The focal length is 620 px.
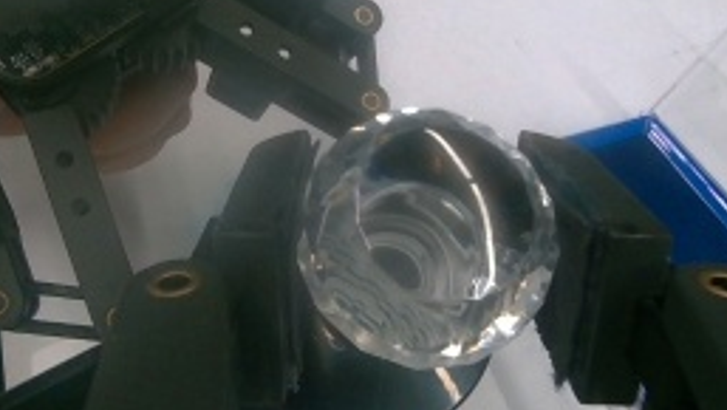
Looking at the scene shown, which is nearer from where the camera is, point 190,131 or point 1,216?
point 1,216

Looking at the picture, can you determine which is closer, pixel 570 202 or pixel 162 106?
pixel 570 202

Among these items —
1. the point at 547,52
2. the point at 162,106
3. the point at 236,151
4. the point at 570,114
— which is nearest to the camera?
the point at 162,106

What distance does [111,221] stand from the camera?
4.81 inches

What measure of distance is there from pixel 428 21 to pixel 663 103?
0.129 metres

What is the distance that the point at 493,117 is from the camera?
0.296 m

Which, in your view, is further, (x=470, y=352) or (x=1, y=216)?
(x=1, y=216)

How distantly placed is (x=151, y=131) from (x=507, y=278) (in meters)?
0.129

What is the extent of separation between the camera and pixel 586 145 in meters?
0.270

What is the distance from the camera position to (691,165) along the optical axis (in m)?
0.264

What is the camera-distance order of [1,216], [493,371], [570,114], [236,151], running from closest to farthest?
[1,216], [493,371], [236,151], [570,114]

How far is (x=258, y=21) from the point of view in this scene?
13.9cm

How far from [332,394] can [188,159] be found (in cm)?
19.3

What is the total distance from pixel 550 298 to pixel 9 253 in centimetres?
9.7

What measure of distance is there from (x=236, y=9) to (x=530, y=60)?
0.222 m

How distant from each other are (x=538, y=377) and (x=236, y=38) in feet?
0.524

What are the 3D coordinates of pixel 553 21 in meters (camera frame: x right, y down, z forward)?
(0.108, -0.105, 0.343)

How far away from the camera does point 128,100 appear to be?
0.161 m

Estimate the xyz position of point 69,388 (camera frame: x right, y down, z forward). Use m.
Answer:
(-0.032, 0.020, 0.067)

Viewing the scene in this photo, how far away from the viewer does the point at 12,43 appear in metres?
0.116

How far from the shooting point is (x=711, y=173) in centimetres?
28.5

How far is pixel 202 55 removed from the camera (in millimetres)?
148

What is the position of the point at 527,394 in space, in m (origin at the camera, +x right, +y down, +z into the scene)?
(0.057, 0.066, 0.219)
